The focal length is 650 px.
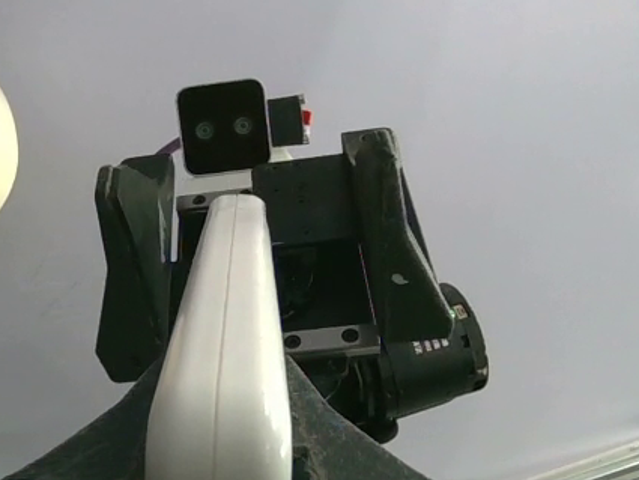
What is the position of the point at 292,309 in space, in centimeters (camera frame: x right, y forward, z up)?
(-1.1, 24.7, -2.6)

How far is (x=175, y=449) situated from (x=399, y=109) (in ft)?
2.402

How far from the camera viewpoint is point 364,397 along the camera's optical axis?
0.307m

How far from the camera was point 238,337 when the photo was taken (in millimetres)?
99

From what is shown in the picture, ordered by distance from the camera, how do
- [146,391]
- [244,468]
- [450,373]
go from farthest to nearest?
[450,373], [146,391], [244,468]

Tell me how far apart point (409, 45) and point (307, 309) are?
23.15 inches

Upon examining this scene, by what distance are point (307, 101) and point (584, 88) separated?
32.6 centimetres

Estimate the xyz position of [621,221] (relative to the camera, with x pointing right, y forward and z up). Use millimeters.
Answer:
(369, 856, 20)

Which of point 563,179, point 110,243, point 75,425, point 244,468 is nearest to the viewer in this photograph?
point 244,468

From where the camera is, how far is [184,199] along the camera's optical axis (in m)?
0.279

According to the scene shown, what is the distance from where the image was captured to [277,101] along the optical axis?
0.309 meters

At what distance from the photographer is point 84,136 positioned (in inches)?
28.48

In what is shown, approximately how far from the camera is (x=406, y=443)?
2.829 feet

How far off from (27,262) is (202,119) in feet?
1.716

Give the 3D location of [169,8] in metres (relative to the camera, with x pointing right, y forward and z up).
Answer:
(-0.168, 0.722, 0.256)

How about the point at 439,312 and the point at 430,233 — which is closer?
the point at 439,312

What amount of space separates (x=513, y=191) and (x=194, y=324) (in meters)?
0.765

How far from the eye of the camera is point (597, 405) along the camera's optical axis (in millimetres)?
907

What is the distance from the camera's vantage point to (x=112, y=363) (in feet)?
0.652

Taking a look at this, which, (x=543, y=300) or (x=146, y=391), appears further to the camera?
(x=543, y=300)

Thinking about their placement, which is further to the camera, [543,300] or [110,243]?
[543,300]

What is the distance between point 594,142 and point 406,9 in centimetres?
27.8

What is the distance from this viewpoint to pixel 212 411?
81 mm
